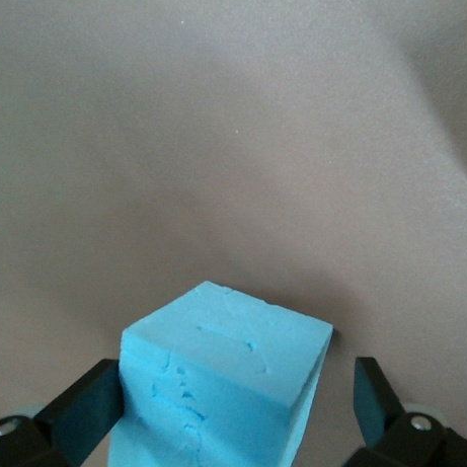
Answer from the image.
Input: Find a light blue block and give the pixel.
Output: x=221, y=386
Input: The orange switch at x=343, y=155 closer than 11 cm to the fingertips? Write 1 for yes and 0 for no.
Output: I can't tell, because I don't see any orange switch.
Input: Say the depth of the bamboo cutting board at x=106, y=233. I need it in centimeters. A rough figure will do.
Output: I don't see any bamboo cutting board in this image.
